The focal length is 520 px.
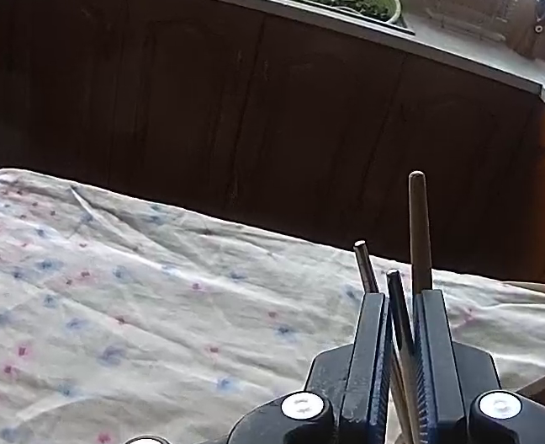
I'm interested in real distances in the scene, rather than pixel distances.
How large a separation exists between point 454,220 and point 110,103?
994 millimetres

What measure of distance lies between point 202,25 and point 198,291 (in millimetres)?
951

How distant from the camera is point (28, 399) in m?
0.287

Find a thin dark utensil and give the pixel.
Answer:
(399, 321)

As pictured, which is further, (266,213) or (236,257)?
(266,213)

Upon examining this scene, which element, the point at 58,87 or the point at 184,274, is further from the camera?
the point at 58,87

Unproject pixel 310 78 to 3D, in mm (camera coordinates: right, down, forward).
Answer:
(87, -346, 1230)

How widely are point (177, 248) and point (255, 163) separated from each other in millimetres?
957

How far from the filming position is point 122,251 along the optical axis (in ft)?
1.381

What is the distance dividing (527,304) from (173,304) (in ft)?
1.079

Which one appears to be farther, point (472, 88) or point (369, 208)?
point (369, 208)

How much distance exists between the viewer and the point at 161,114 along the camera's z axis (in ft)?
4.382

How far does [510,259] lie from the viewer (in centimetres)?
114.9

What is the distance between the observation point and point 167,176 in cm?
144.0

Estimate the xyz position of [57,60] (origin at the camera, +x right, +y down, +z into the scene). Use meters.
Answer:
(-0.604, -0.412, 1.285)

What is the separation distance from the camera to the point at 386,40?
1.148 meters

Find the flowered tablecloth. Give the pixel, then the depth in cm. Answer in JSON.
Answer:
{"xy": [27, 338], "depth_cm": 32.4}

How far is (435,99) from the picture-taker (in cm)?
120.6

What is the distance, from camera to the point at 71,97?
4.396 ft
